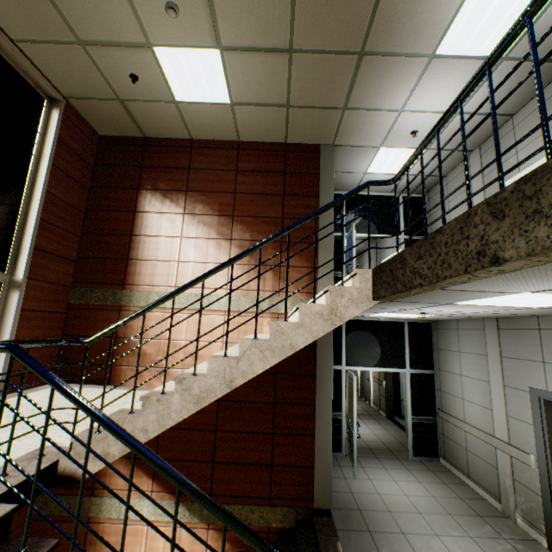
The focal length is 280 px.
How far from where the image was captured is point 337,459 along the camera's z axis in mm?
6395

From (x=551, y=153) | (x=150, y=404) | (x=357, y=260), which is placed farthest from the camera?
(x=357, y=260)

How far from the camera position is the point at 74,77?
4.52 m

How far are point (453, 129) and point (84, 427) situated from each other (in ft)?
24.3

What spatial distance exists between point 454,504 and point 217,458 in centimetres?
426

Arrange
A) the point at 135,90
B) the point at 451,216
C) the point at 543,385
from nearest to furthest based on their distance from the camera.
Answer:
the point at 543,385 → the point at 135,90 → the point at 451,216

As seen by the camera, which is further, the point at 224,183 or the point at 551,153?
the point at 224,183

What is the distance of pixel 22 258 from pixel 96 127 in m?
3.10

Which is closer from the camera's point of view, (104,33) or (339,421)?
(104,33)

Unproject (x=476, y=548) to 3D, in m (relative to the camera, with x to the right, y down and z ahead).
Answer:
(2.83, 3.84, 3.89)

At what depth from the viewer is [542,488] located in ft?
13.3

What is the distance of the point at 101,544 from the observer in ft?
14.9

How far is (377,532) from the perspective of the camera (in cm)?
411

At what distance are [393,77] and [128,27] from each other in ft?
12.6

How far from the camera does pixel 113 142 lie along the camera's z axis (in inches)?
233

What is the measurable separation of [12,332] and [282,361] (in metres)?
4.24

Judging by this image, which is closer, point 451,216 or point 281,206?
point 281,206

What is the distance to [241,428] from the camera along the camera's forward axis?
4.86m

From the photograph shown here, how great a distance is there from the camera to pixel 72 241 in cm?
528

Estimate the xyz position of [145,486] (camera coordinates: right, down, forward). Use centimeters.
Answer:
(-222, 357, 469)

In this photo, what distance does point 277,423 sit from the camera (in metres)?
4.87

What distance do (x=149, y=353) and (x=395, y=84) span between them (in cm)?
619

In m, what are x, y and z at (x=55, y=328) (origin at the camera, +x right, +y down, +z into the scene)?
(-3.98, 0.94, 4.98)
